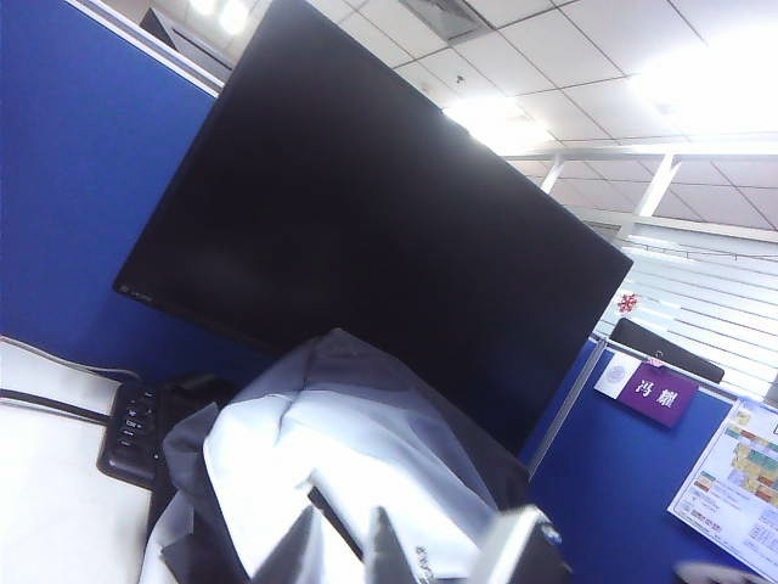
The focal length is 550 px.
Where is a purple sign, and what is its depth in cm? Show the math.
Location: (654, 392)
Opposite edges: (631, 378), (686, 407)
Span in pixels = sqrt((686 - 631)^2 + (407 - 378)^2) = 62 px
Physical span ≈ 10.7 cm
Distance = focal length * physical span / span in pixels = 550 * 10.7 / 62 = 94.9 cm
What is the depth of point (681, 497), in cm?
85.9
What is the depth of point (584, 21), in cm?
340.2
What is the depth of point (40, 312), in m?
0.677
